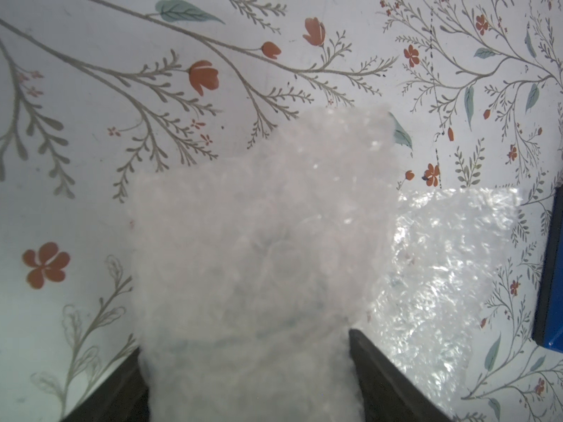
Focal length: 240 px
camera-nearest of pixel (460,185) and pixel (261,113) = Pixel (261,113).
front-most of pixel (8,325), pixel (434,51) = Pixel (8,325).
sensor-to-pixel (411,142) distance = 16.9 cm.
pixel (168,147) distance from lens = 10.7 cm.
sensor-to-pixel (501,50) distance = 20.6 cm.
